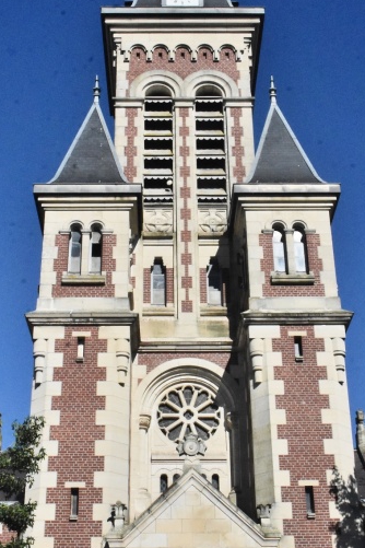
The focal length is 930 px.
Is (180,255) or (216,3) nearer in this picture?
(180,255)

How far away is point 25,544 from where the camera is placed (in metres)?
19.9

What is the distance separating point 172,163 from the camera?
98.7 feet

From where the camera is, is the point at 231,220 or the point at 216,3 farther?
the point at 216,3

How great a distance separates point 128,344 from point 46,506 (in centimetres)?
463

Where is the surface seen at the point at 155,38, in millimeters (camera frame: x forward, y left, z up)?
(32404, 929, 8150)

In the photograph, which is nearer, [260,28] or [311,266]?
[311,266]

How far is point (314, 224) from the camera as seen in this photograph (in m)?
25.8

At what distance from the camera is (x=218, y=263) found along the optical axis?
1106 inches

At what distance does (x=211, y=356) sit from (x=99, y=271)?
391cm

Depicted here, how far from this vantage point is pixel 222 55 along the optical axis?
32306mm

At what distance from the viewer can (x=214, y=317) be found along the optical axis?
26942 mm

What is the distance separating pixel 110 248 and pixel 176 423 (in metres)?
5.08

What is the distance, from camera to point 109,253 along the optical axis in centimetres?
2529

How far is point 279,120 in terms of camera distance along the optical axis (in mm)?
29575

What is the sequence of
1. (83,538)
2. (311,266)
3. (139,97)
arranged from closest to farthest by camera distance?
1. (83,538)
2. (311,266)
3. (139,97)

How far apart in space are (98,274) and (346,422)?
7.61m

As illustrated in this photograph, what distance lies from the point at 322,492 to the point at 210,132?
1336 cm

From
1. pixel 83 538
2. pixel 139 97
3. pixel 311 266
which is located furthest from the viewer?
pixel 139 97

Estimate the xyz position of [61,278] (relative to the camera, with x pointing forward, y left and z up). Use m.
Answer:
(24.89, 3.23, -0.12)

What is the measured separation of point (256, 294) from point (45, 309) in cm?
553

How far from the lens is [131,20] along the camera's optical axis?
32536mm

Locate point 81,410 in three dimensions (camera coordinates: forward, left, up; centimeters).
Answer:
(2276, 247, -334)
